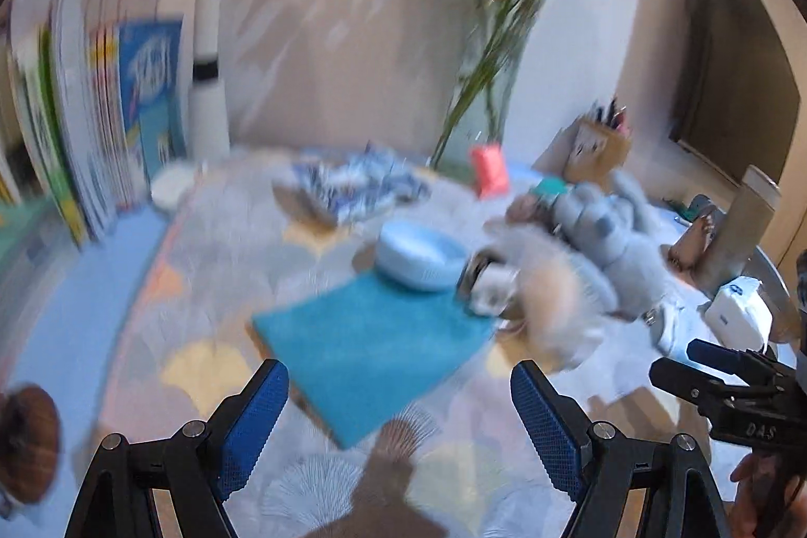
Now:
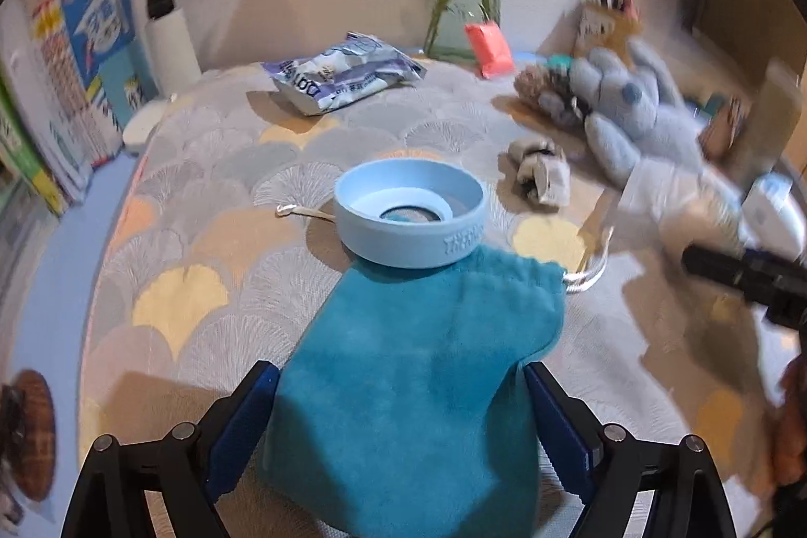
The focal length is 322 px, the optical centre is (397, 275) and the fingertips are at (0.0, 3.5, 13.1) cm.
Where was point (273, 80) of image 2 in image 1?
[299, 185]
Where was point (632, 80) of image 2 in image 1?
[607, 214]
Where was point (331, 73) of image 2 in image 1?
[351, 189]
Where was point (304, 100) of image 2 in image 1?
[325, 211]
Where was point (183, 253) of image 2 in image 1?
[211, 330]
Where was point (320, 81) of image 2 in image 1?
[341, 196]
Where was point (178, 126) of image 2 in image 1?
[209, 203]
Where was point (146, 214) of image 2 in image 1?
[176, 284]
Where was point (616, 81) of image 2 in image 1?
[593, 216]
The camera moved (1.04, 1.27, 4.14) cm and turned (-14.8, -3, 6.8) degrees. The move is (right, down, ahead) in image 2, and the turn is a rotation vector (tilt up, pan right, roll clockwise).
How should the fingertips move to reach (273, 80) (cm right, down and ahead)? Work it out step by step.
Same point in image 1: (299, 185)
Lens distortion: too large to triangulate
Depth by eye ~ 19.9 cm
Right of the camera ~ -9.4 cm
Down from the camera ~ -14.8 cm
From the fingertips = (right, down, depth) - fingertips = (-9.4, -14.8, 19.9) - (0.0, 3.5, 13.1) = (-9.4, -18.3, 6.8) cm
Between the fingers? no
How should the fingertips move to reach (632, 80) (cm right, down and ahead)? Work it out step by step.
Same point in image 1: (607, 214)
Lens distortion: too large to triangulate
Depth by eye ~ 15.2 cm
Right of the camera ~ 16.9 cm
Down from the camera ~ -14.0 cm
From the fingertips = (right, down, depth) - fingertips = (16.9, -14.0, 15.2) - (0.0, 3.5, 13.1) = (16.9, -17.5, 2.1) cm
Between the fingers? no
